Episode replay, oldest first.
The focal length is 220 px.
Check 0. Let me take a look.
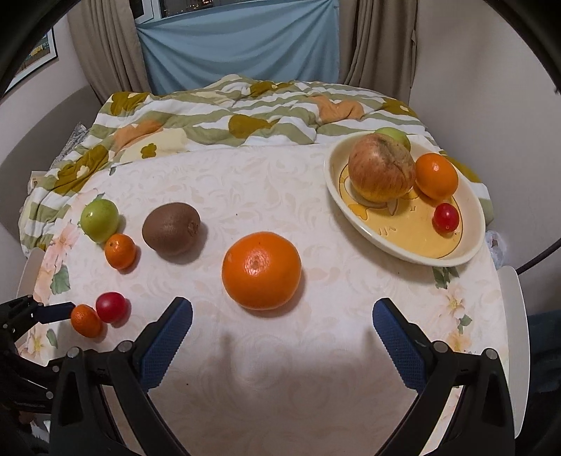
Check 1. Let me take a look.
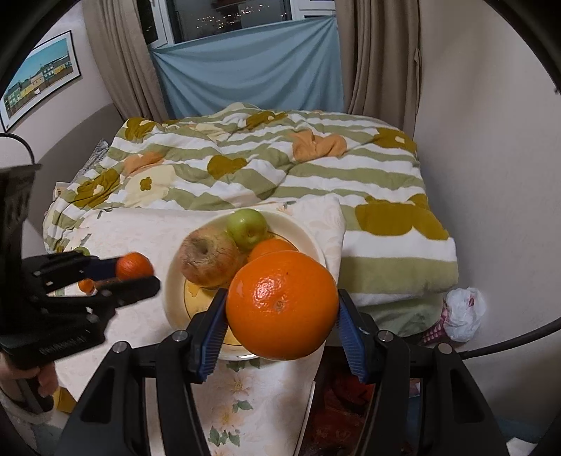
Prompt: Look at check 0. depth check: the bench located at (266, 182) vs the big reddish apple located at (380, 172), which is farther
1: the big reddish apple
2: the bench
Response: 2

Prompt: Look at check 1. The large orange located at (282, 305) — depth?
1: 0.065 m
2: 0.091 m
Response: 2

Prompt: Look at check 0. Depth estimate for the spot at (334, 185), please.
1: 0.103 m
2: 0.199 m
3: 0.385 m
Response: 2

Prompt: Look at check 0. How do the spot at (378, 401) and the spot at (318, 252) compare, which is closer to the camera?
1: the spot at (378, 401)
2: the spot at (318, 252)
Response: 1

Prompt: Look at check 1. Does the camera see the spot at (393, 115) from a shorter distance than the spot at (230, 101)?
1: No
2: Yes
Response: 2

